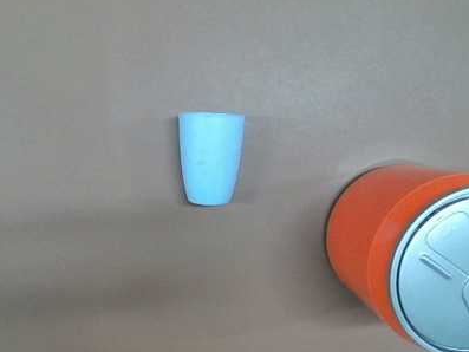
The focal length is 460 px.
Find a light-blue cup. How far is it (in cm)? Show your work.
Pixel: (210, 135)
Opposite edges: (211, 112), (211, 204)
Span in the image = 204 - 112 = 92 px
Physical span ≈ 11.1 cm
Depth = focal length × physical span / span in the image = 460 × 11.1 / 92 = 55.5 cm
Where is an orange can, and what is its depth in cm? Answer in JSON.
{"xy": [460, 258], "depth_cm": 40.2}
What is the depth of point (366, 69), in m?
0.560
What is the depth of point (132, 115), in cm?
57.5
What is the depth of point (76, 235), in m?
0.610
